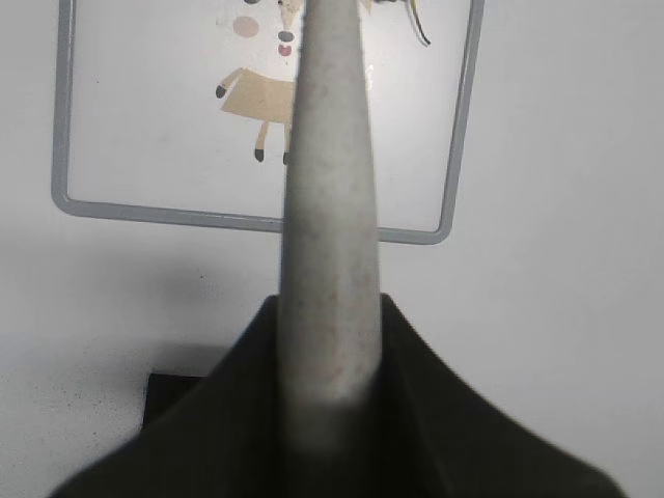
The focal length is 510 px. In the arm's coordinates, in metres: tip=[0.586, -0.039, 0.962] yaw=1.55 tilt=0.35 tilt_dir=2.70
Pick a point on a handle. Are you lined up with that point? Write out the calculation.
Handle: pixel (327, 228)
Going straight down, the gripper lands at: (329, 336)
Error right in the image ≈ -0.006 m
Error up in the image ≈ 0.029 m
Image right, in the arm's axes = (cos(yaw), sin(yaw)) = (cos(1.55), sin(1.55)) = (0.021, 1.000)
Image up, in the arm's axes = (-sin(yaw), cos(yaw)) = (-1.000, 0.021)
Move = error right * image right + error up * image up = -0.006 * (0.021, 1.000) + 0.029 * (-1.000, 0.021) = (-0.029, -0.005) m
New position = tip + move = (0.586, -0.039) + (-0.029, -0.005) = (0.557, -0.044) m
Distance to move = sqrt((-0.029)^2 + (-0.005)^2) = 0.029 m
Lined up (within 0.02 m)? 0.029 >= 0.02, so no
